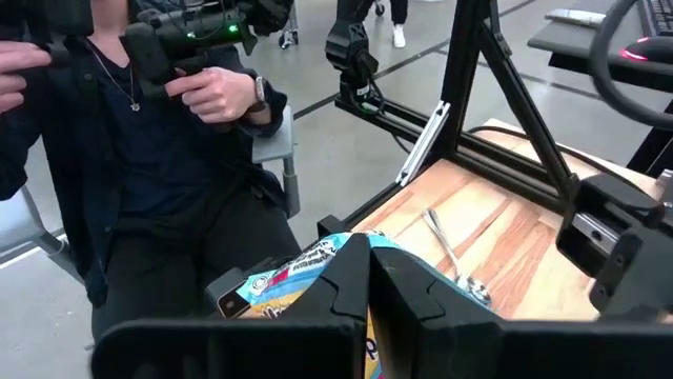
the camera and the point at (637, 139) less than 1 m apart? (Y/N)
N
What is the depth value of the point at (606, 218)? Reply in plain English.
Relative to the camera, the point at (606, 218) sits at a depth of 186 mm.
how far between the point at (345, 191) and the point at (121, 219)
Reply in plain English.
Measured in 3D, the distance from the point at (345, 191) to the point at (121, 219) is 1207 mm.
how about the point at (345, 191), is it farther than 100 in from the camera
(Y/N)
N
